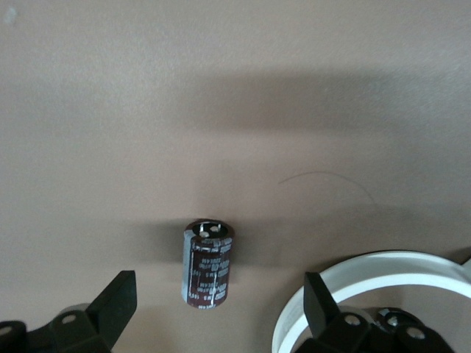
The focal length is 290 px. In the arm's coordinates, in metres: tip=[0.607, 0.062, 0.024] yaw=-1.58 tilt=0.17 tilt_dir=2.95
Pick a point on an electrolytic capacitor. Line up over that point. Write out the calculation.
Electrolytic capacitor: at (207, 262)
Spot straight below the gripper: (220, 282)
Error right in the image ≈ -0.007 m
Error up in the image ≈ 0.015 m
Image right, in the arm's axes = (cos(yaw), sin(yaw)) = (cos(-1.58), sin(-1.58)) = (-0.009, -1.000)
Image up, in the arm's axes = (-sin(yaw), cos(yaw)) = (1.000, -0.009)
Move = error right · image right + error up · image up = -0.007 · (-0.009, -1.000) + 0.015 · (1.000, -0.009) = (0.015, 0.007) m
New position = tip + move = (0.607, 0.062) + (0.015, 0.007) = (0.622, 0.069) m
Distance to move = √(0.015² + 0.007²) = 0.017 m
Lined up before the move (within 0.02 m)? 0.017 < 0.02, so yes
